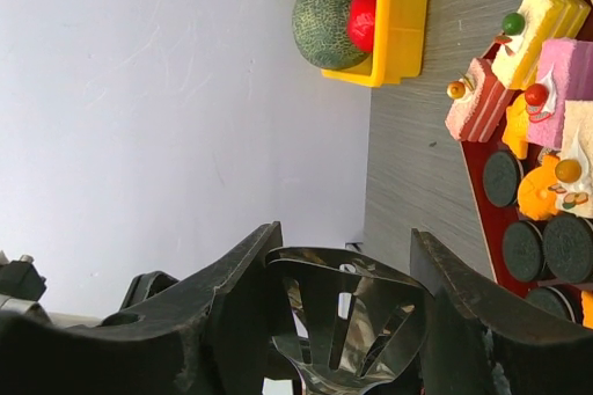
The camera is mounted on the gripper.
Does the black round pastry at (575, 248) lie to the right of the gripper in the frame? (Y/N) Y
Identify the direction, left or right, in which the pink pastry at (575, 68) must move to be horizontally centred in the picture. left
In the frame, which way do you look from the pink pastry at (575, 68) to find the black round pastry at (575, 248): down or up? down
